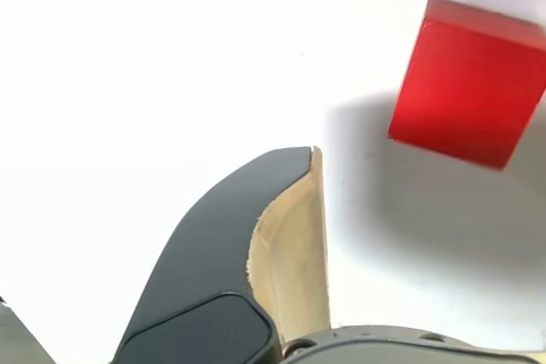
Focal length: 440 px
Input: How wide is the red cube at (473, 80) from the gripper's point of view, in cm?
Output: 4.0 cm
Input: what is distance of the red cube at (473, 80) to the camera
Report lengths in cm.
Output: 13.1 cm
